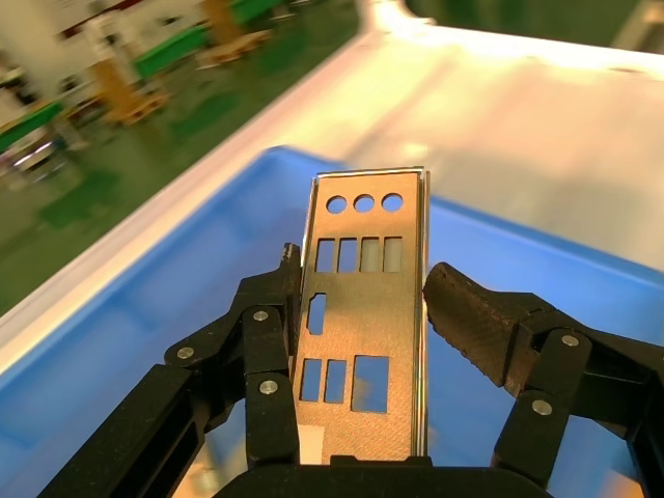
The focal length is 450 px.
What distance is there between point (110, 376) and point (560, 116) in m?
0.557

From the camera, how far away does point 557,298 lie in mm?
308

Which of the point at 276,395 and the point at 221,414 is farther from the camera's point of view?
the point at 221,414

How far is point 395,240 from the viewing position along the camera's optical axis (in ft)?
0.543

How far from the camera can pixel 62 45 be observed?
302.7 cm

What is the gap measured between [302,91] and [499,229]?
461 millimetres

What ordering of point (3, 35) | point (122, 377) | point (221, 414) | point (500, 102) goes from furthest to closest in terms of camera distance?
point (3, 35) > point (500, 102) > point (122, 377) > point (221, 414)

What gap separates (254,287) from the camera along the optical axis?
0.450 feet

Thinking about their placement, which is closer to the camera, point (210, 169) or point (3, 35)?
point (210, 169)

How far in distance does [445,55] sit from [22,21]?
3267mm

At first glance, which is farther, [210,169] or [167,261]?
[210,169]

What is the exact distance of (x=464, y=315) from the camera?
0.136 metres

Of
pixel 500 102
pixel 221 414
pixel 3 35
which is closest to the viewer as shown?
pixel 221 414

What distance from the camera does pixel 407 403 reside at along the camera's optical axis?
0.447 ft

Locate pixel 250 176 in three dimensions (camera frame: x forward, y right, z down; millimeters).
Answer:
(444, -79, -70)

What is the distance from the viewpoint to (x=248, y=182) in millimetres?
444

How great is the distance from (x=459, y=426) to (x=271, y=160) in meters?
0.293

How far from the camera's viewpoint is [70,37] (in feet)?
9.959

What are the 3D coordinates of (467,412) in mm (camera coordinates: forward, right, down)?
(304, 92, 112)

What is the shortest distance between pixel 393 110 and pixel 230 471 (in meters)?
0.492

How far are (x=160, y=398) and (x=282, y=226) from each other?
0.380 metres

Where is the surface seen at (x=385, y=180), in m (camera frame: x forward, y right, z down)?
(0.179, 0.021, -0.027)

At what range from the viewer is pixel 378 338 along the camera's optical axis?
0.148 m
